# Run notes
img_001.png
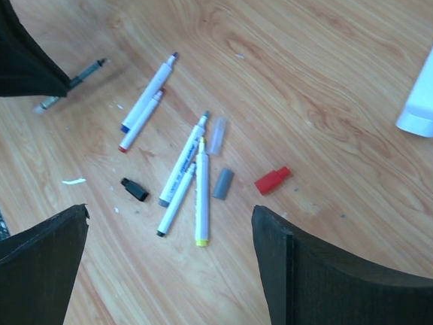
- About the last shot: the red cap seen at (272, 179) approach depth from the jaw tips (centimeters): 10.8
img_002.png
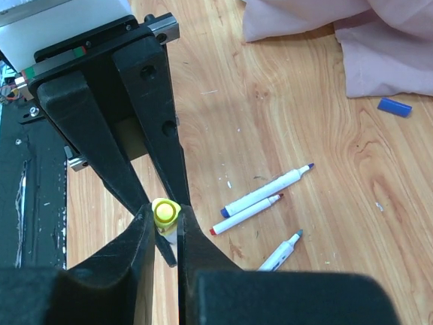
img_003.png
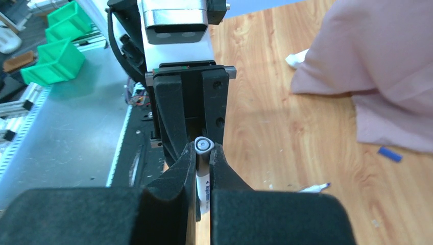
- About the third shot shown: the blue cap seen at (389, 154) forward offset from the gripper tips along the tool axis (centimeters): 10.3
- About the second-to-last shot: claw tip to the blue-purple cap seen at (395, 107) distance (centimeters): 31.6
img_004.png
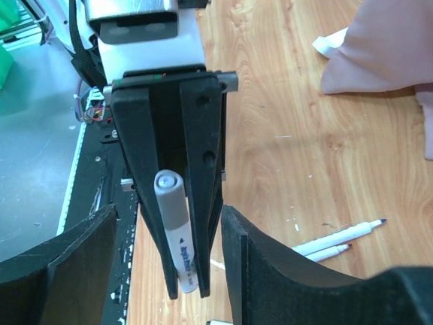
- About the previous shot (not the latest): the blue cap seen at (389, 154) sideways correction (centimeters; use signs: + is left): -28.4
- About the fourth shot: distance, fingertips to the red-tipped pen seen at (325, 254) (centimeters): 26.9
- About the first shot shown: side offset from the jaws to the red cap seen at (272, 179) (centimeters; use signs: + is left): -9.1
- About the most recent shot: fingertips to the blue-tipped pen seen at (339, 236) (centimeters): 27.6
